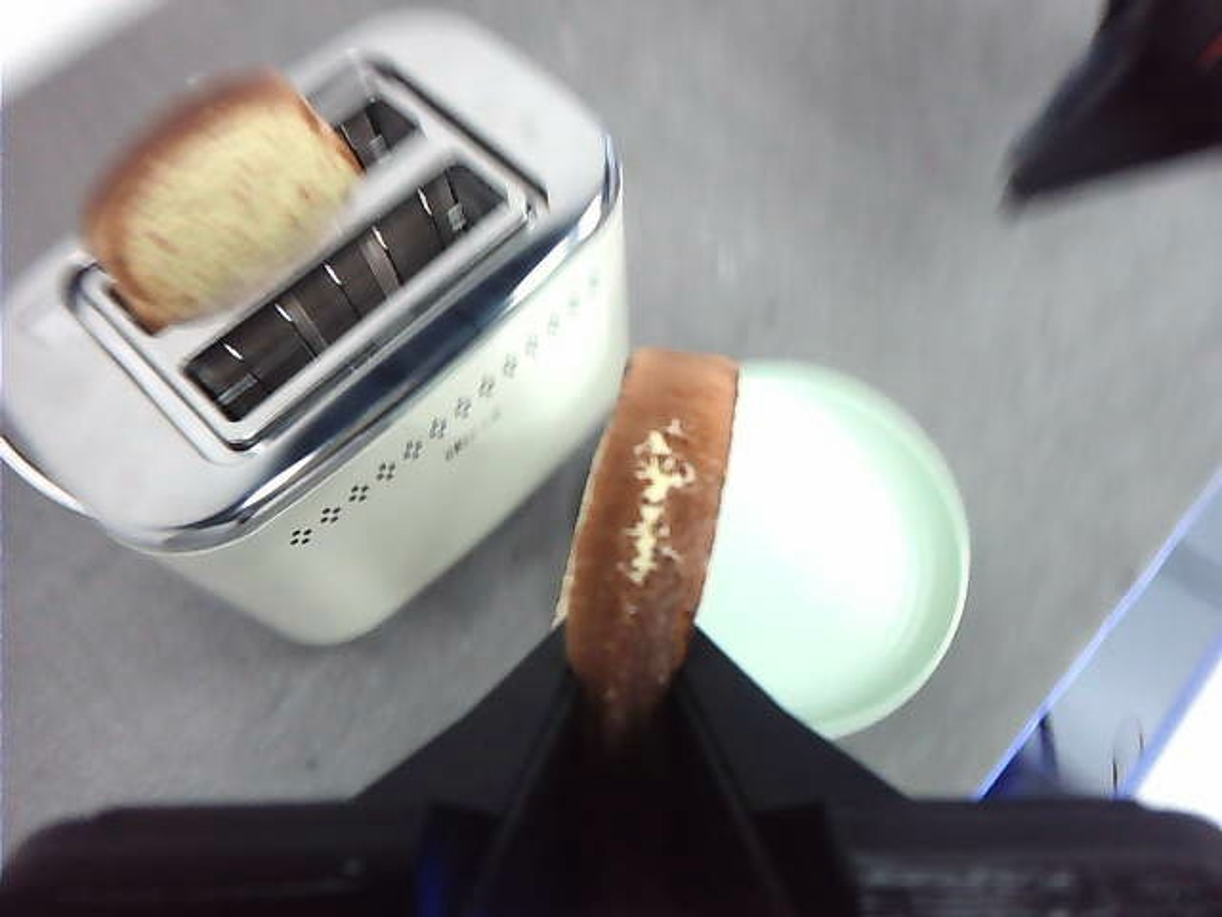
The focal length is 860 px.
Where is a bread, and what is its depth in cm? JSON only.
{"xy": [239, 172], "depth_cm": 32.5}
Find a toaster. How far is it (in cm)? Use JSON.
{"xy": [308, 447], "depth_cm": 30.9}
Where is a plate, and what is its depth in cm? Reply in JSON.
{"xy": [833, 597], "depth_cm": 45.3}
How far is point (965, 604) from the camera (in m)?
0.464
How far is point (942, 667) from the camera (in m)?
0.451
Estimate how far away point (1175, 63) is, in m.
0.251
